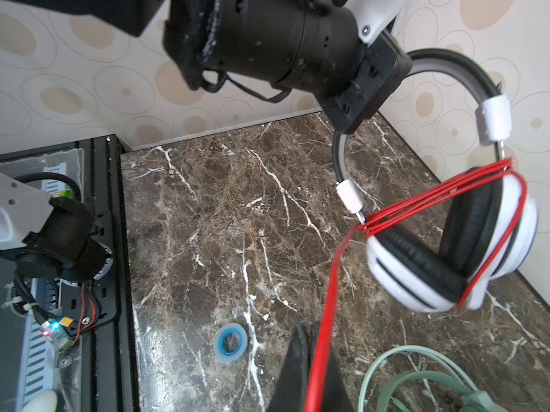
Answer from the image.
Kindly provide the distance between the blue tape roll seen at (233, 328) and the white-and-black headphones seen at (426, 279). In mm, please.
300 mm
Tell me if the blue tape roll is wider than 80 mm.
no
Quick one: depth of the white-and-black headphones in mm?
194 mm
